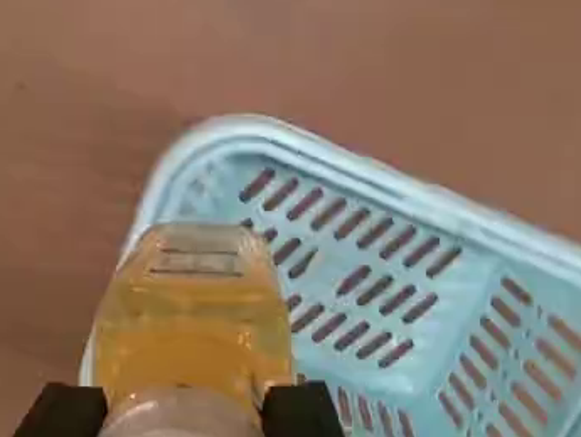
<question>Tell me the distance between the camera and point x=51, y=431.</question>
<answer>11.7 centimeters.</answer>
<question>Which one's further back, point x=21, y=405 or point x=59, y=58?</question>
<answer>Point x=21, y=405.</answer>
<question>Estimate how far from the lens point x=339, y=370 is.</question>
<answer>60.1 centimeters.</answer>
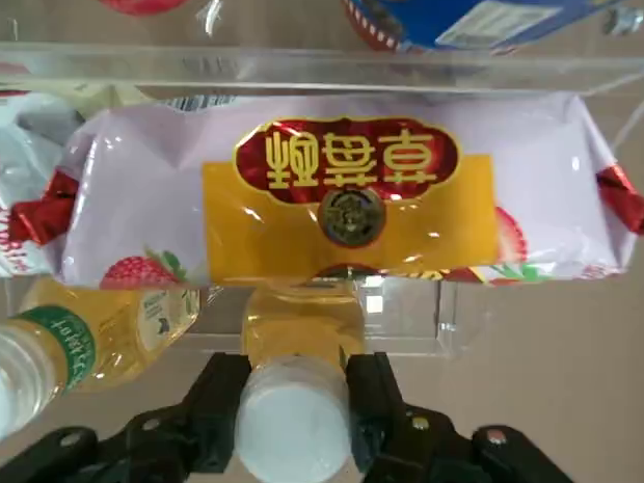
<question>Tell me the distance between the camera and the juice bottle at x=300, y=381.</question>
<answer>11.2 centimeters.</answer>
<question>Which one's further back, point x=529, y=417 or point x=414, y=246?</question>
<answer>Point x=529, y=417.</answer>
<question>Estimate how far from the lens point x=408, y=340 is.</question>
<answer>30.1 centimeters.</answer>
